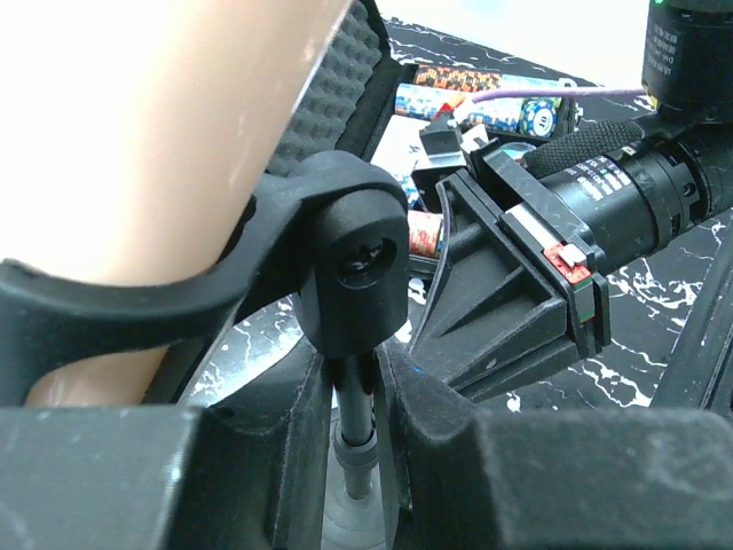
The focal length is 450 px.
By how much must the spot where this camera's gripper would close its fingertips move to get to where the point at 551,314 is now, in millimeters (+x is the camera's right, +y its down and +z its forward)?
(75, -5, 21)

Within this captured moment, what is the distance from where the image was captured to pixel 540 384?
34.3 cm

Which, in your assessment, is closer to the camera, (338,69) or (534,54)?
(338,69)

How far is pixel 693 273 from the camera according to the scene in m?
0.396

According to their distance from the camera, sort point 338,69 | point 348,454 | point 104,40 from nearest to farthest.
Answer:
point 104,40 < point 348,454 < point 338,69

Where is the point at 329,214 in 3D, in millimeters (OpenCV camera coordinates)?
(-5, -11, 74)

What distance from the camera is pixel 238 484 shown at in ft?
0.134

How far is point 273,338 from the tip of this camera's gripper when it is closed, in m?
0.238

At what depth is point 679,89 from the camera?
6.74 inches

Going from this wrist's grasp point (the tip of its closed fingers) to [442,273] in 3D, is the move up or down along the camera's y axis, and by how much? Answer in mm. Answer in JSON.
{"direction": "up", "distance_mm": 21}

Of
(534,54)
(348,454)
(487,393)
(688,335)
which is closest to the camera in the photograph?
(348,454)

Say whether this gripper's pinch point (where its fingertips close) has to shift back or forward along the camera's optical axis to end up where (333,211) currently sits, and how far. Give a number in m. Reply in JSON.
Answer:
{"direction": "back", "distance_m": 0.075}

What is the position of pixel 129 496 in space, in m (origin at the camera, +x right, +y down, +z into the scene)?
(-0.015, 0.015, 0.030)

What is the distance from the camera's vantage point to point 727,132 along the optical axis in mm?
184

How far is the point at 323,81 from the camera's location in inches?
17.31

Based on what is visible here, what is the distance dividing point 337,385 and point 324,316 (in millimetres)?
36

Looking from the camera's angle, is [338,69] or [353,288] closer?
[353,288]

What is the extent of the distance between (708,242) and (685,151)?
0.976 feet

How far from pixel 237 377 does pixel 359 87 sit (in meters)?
0.335

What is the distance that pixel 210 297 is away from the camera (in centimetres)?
5.9

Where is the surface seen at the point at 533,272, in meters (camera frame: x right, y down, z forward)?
(0.070, -0.003, 0.178)

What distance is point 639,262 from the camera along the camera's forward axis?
0.403m

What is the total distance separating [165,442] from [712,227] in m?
0.531

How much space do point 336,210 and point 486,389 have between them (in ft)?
0.461

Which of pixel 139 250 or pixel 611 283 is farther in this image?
pixel 611 283

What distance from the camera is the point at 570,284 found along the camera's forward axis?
0.541 ft

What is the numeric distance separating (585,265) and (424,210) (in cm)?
26.2
